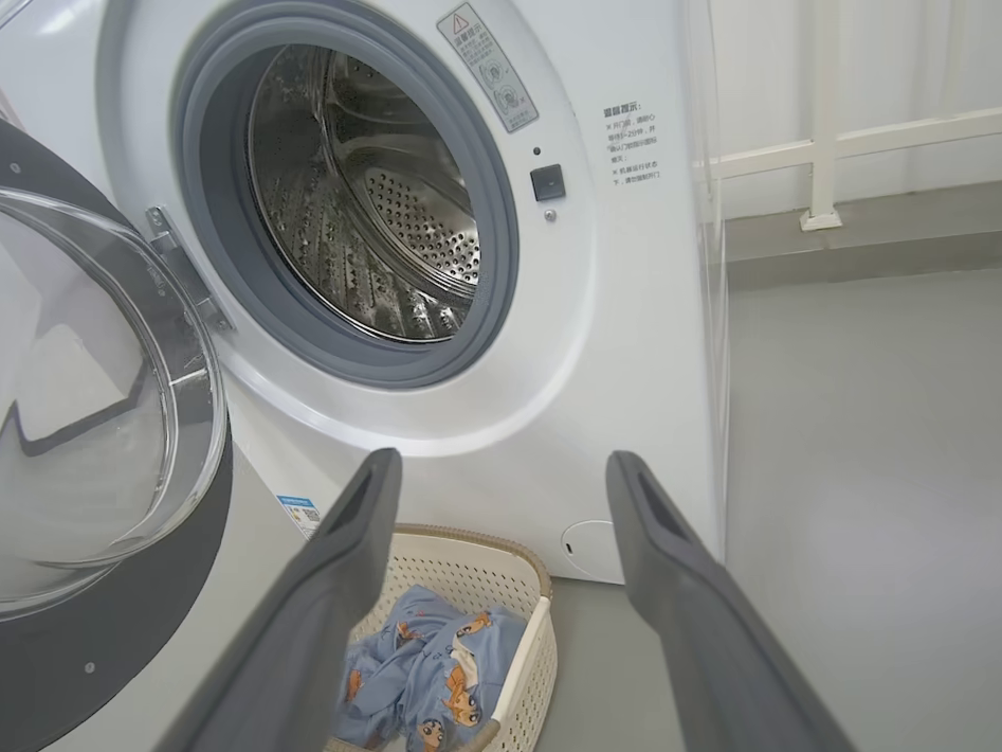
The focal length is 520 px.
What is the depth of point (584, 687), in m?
0.51
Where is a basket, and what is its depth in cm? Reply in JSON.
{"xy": [468, 565], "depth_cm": 56.0}
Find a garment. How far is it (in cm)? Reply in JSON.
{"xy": [425, 674], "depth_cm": 47.8}
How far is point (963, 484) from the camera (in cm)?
55.6
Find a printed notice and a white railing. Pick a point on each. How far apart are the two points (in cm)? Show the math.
Printed notice: pixel (632, 123), depth ≈ 29.8 cm
White railing: pixel (754, 162), depth ≈ 94.8 cm
Offset across the image ≈ 49.0 cm
Depth offset = 94.8 - 29.8 = 65.0 cm
Distance = sqrt(offset across the image^2 + depth offset^2) = sqrt(49.0^2 + 65.0^2) = 81.4 cm
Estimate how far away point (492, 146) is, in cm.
35.6
